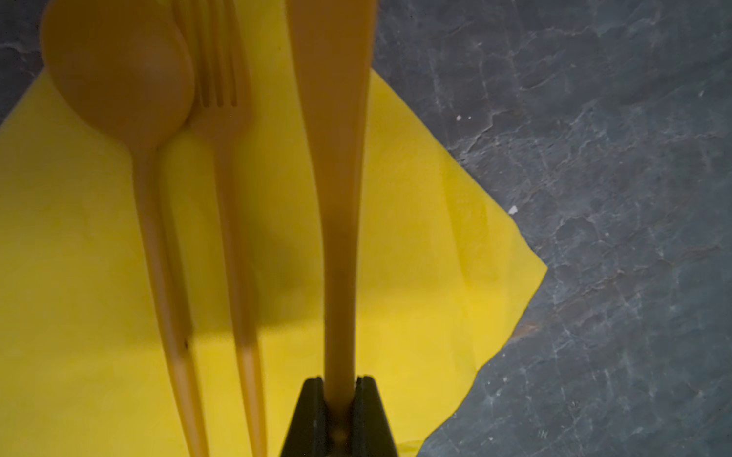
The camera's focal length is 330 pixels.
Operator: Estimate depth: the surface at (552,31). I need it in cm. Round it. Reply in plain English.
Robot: The range from the camera to the surface at (552,31) is 14 cm.
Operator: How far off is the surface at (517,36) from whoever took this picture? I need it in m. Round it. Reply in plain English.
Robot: The surface at (517,36) has a depth from the camera of 0.14 m.
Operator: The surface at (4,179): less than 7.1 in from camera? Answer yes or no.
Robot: yes
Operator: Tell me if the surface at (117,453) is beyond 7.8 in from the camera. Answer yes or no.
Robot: no
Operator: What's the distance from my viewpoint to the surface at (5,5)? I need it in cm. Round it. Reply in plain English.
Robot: From where the picture was taken, the surface at (5,5) is about 9 cm away.
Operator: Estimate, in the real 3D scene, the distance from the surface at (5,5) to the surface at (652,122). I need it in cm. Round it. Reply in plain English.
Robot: The direct distance between the surface at (5,5) and the surface at (652,122) works out to 26 cm.
